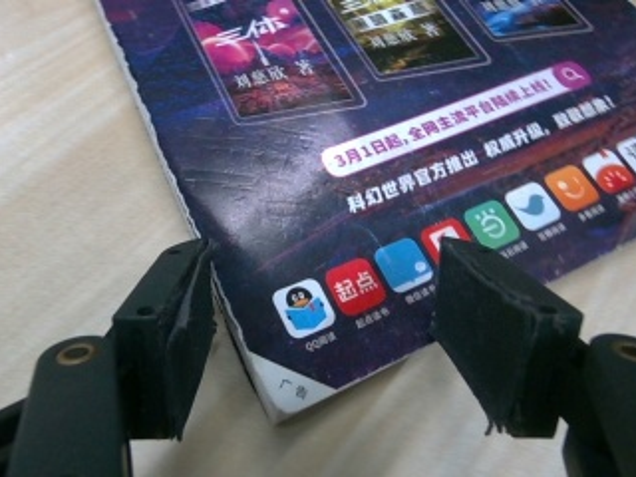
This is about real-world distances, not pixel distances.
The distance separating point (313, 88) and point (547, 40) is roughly 9 centimetres.
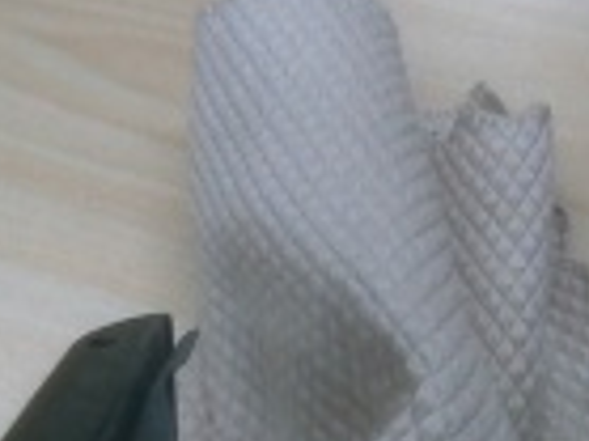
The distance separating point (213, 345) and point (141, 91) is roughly 8 centimetres.
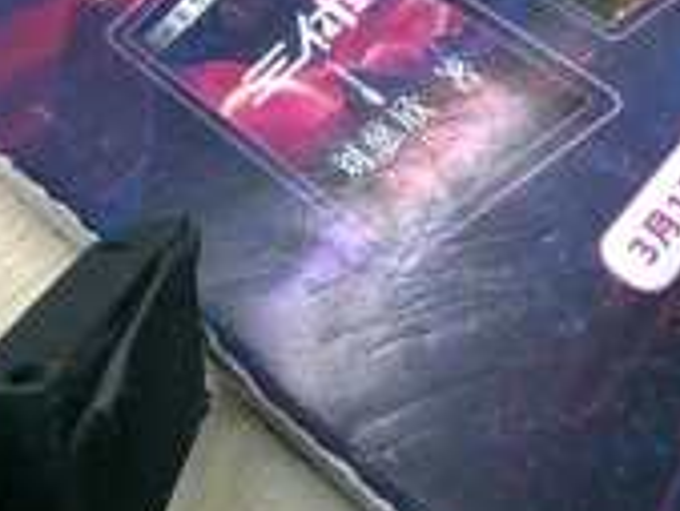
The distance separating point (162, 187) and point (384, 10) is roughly 4 centimetres.
